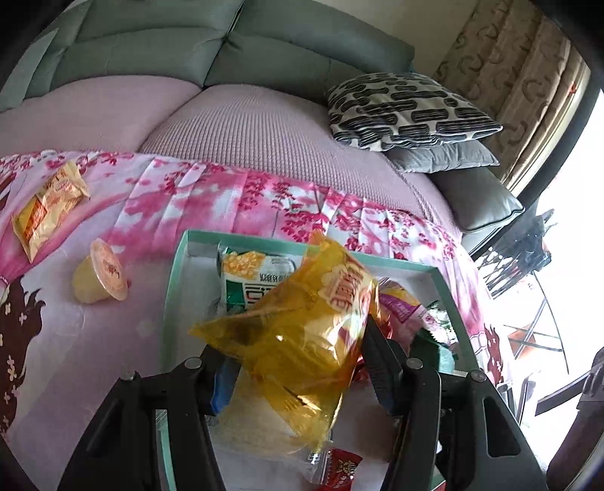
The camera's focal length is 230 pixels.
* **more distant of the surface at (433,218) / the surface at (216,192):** the surface at (433,218)
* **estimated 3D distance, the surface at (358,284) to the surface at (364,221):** 21.4 centimeters
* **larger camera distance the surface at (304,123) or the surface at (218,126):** the surface at (304,123)
